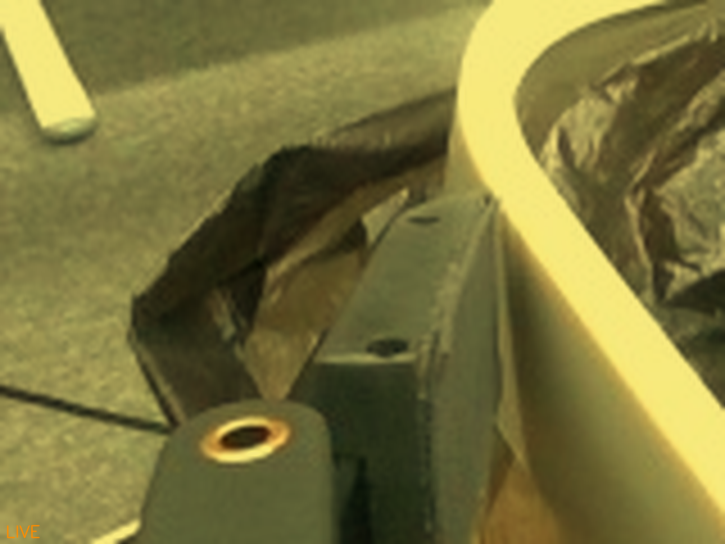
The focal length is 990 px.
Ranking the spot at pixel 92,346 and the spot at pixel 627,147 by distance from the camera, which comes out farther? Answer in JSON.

{"result": "spot at pixel 92,346"}

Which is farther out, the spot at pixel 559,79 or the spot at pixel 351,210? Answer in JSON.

{"result": "spot at pixel 351,210"}

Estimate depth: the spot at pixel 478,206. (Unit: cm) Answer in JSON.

{"result_cm": 8.7}

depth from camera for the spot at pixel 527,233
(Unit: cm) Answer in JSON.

{"result_cm": 8.6}

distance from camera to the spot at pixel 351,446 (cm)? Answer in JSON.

{"result_cm": 7.3}

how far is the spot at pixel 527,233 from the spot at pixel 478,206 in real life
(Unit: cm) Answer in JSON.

{"result_cm": 0.5}

